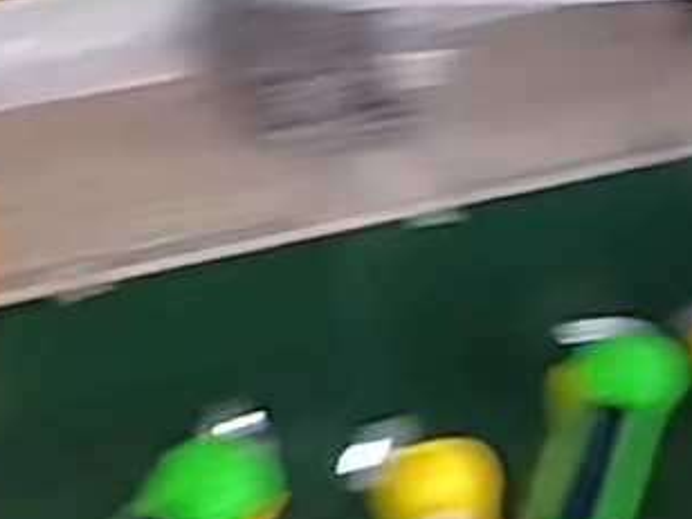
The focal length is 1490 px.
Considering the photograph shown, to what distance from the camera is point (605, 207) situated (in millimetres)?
1157

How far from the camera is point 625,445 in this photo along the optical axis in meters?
0.778

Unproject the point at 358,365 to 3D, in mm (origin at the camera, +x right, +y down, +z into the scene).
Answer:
(11, 89, 1263)

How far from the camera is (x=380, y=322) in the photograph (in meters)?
1.257

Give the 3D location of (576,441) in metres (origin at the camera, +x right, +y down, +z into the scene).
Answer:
(0.123, 0.097, 0.788)

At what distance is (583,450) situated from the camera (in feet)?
2.567

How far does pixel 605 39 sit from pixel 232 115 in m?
0.290

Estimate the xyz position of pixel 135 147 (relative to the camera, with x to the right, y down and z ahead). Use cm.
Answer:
(-13.7, -7.3, 101.4)

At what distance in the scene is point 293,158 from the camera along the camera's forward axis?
105.1 centimetres

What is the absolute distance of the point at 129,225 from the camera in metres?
0.980

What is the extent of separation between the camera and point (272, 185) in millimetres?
1031

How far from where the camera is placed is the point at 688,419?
871 millimetres

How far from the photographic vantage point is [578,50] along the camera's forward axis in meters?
1.133

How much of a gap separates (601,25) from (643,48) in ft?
0.120

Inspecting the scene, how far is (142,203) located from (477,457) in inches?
13.31
